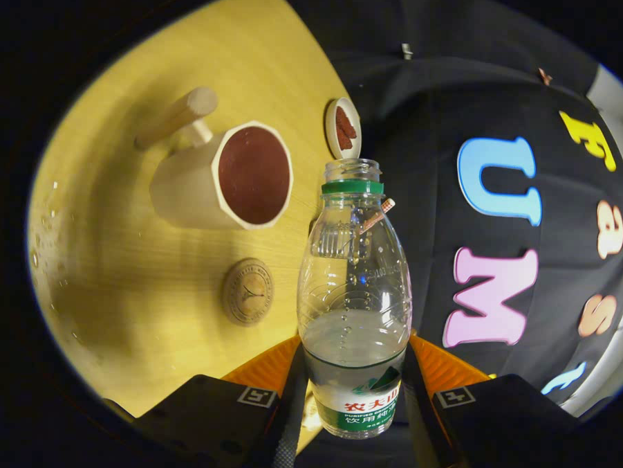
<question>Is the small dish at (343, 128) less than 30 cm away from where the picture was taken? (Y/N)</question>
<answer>N.</answer>
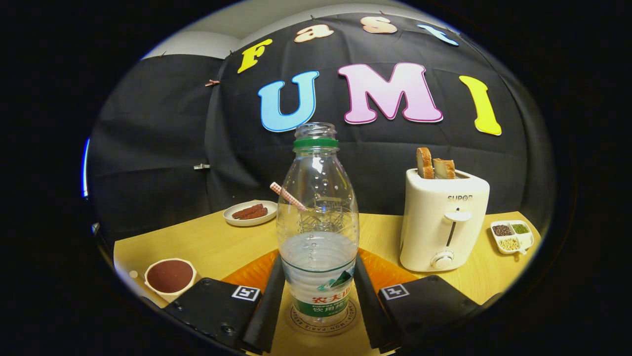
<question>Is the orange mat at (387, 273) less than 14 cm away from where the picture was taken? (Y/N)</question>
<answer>Y.</answer>
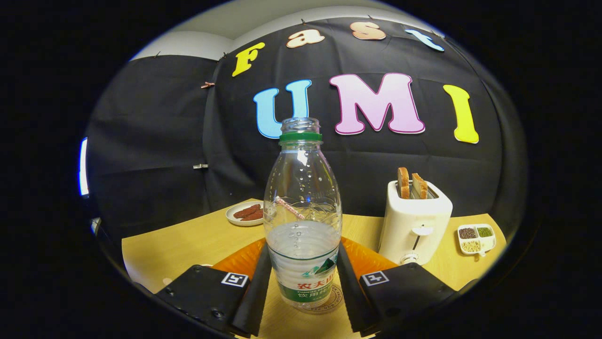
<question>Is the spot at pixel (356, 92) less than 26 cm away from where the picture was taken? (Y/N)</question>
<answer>N.</answer>
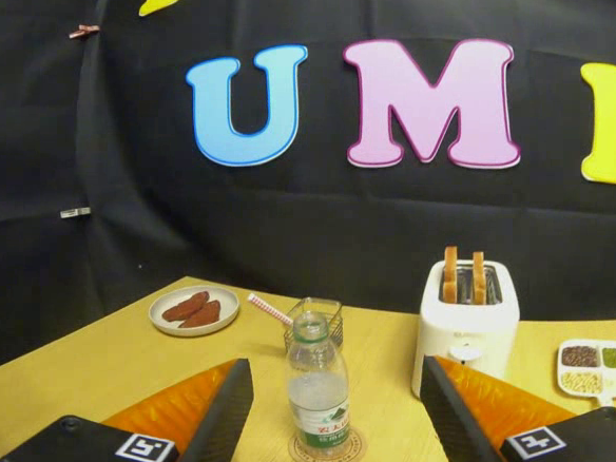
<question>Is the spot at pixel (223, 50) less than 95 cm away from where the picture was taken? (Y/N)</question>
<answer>Y.</answer>
